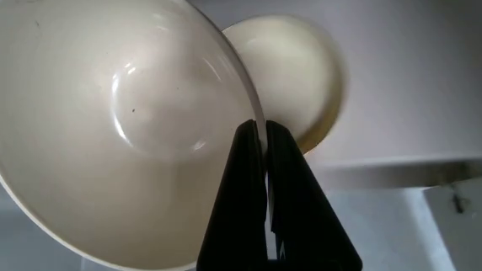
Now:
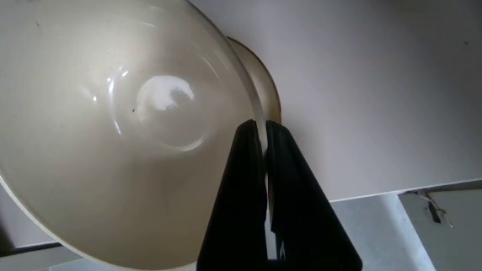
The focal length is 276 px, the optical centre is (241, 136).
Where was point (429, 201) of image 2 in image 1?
[454, 193]
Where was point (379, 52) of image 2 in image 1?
[426, 49]
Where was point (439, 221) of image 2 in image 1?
[462, 211]
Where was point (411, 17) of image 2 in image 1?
[457, 21]
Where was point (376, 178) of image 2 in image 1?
[414, 151]
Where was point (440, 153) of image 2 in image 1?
[472, 134]
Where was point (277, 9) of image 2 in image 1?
[338, 8]
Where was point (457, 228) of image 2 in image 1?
[479, 215]
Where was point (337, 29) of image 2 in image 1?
[390, 28]
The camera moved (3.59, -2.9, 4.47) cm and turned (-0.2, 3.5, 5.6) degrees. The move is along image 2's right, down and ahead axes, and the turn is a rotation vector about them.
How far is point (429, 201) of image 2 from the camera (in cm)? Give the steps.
Match in image 1: (454, 193)
Lens distortion: small
Without the rotation = (454, 193) rotated by (0.2, -3.5, -5.6) degrees = (432, 170)
Parallax in y = 170 - 201 = -31 px
Pixels from centre = 170 - 136 = 34 px
Depth = (focal length * move down - pixels from centre * move ahead) / parallax = (276 * (-2.9) - 34 * 4.47) / (-31) = (-800.4 - 151.98) / (-31) = -952.38 / (-31) = 30.7 cm
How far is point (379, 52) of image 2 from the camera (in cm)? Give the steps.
Match in image 1: (426, 49)
Lens distortion: small
Without the rotation = (426, 49) rotated by (0.2, -3.5, -5.6) degrees = (394, 35)
Parallax in y = 35 - 52 = -17 px
Pixels from centre = 35 - 136 = -101 px
Depth = (focal length * move down - pixels from centre * move ahead) / parallax = (276 * (-2.9) - (-101) * 4.47) / (-17) = (-800.4 - (-451.47)) / (-17) = -348.93 / (-17) = 20.5 cm
